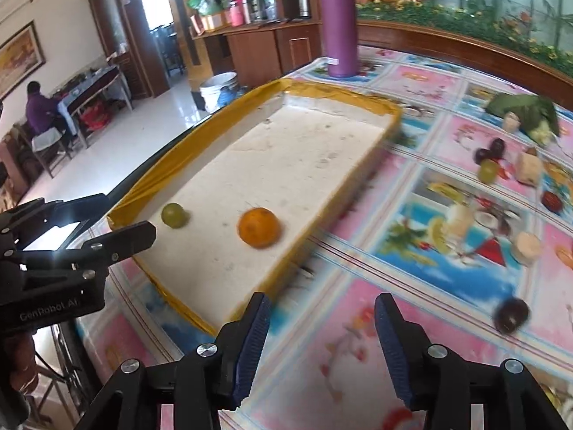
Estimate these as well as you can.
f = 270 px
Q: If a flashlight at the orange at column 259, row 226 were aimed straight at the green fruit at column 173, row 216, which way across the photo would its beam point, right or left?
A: left
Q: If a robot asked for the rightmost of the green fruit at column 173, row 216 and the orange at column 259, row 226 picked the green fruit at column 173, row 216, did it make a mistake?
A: yes
